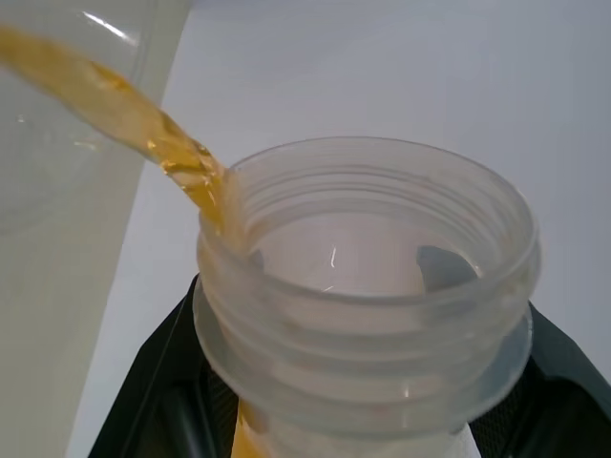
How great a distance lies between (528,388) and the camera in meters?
0.065

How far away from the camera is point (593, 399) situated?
5.9cm

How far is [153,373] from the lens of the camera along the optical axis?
6.2 centimetres

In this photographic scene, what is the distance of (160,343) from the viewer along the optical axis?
67 millimetres

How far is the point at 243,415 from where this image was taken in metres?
0.077

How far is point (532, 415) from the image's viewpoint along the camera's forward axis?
64 mm

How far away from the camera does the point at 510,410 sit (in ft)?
0.220

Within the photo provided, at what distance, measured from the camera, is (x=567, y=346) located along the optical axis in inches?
2.70
